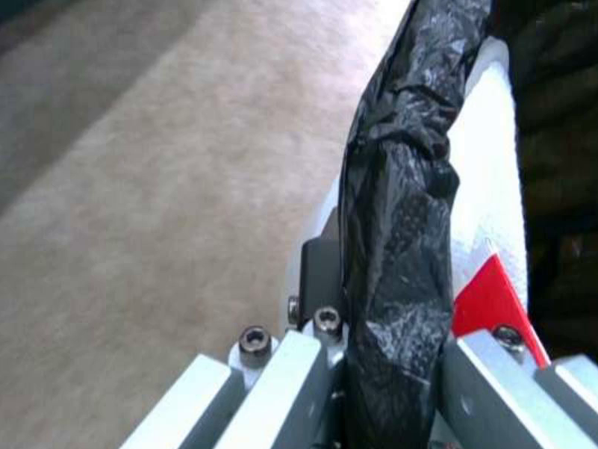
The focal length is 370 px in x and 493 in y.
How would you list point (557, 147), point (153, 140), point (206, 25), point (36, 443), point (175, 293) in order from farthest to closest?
1. point (206, 25)
2. point (153, 140)
3. point (175, 293)
4. point (36, 443)
5. point (557, 147)

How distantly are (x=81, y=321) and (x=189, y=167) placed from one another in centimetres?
19.8

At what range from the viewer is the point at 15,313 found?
0.391 metres

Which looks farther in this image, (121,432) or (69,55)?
(69,55)

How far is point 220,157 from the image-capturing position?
21.56 inches

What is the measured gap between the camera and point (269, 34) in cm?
68.3

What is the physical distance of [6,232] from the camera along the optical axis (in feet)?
1.359

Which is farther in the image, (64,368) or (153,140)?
(153,140)

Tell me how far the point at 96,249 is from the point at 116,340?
0.282 feet

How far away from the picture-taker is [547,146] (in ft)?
0.683

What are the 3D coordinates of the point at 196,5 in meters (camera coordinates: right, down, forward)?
(-0.175, -0.281, 0.640)

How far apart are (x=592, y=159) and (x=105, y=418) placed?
447 mm

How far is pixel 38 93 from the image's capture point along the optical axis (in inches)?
18.91

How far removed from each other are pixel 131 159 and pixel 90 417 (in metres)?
0.241

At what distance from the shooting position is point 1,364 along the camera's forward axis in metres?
0.372

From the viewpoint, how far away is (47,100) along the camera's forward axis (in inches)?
18.99

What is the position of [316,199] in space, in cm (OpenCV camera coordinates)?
(2.9, -3.0, 58.6)

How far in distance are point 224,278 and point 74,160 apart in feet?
0.700

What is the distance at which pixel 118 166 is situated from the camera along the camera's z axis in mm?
486

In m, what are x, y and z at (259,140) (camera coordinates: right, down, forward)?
(-0.062, -0.100, 0.586)

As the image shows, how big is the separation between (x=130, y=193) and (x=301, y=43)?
0.392 metres

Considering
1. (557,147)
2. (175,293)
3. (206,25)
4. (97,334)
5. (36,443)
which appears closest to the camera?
(557,147)

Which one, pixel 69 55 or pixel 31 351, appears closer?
pixel 31 351
